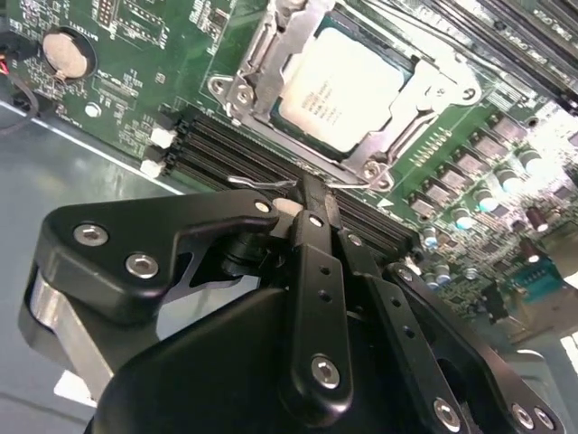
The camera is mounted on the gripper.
Operator: please estimate depth for the motherboard socket near 271,54
I need it in cm.
Robot: It's about 14.8 cm away.
Operator: The spot at 274,364 or the spot at 541,202, which one's closer?
Robot: Closer: the spot at 274,364
Operator: Now determine: the spot at 168,163 or the spot at 288,280, which is farther from the camera?
Robot: Looks like the spot at 168,163.
Operator: Can you tell how far the spot at 230,211 is from the camera (cm)?
Robot: 10.0 cm or so.
Operator: depth check: the spot at 217,336 vs the spot at 382,226, which is farther
Robot: The spot at 382,226 is more distant.
Operator: What's the spatial distance between the motherboard socket near 271,54 and the spot at 274,364 (cm)?
Robot: Looks like 12.4 cm.
